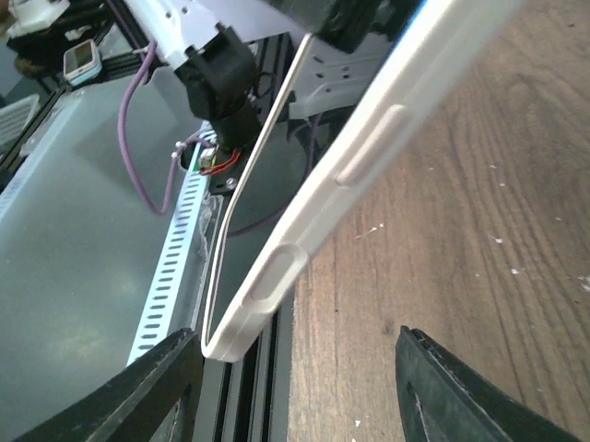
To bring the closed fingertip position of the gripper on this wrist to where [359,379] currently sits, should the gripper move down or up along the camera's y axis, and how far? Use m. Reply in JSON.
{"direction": "down", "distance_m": 0.097}

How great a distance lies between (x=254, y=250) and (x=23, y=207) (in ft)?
1.456

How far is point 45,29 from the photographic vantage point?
111.8 cm

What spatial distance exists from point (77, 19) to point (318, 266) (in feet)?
3.991

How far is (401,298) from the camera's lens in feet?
1.072

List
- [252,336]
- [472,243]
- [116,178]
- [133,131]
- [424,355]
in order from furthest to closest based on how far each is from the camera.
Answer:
[133,131] > [116,178] > [472,243] > [252,336] > [424,355]

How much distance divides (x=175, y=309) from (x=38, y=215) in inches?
13.41

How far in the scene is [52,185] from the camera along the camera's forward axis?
1.973ft

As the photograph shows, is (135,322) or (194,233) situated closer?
(135,322)

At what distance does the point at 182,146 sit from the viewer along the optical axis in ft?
1.799

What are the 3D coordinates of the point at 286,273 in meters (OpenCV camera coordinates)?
(-0.002, 0.012, 0.083)

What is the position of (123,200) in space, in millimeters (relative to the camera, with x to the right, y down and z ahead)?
(-247, -30, 523)

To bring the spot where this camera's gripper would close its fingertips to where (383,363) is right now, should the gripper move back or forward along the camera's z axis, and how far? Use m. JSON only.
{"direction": "forward", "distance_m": 0.203}

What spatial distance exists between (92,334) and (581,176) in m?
0.535

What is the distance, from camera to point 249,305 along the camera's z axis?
0.298ft

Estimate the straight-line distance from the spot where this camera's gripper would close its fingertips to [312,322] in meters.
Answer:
0.249

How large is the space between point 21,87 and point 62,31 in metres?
2.120

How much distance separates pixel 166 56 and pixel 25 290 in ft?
1.163

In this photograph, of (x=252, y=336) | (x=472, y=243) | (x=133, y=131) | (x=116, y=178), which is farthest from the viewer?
(x=133, y=131)

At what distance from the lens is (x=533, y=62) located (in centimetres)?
46.1

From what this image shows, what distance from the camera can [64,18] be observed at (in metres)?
1.123

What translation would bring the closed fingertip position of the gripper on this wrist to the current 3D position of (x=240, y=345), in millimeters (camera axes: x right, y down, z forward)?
(-17, 2, 8)

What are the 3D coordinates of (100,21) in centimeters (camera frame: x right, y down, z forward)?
(-60.3, -62.2, 110.9)

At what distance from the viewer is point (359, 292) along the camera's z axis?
0.342m

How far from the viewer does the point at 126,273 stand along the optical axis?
0.437 meters

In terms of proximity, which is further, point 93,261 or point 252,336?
point 93,261
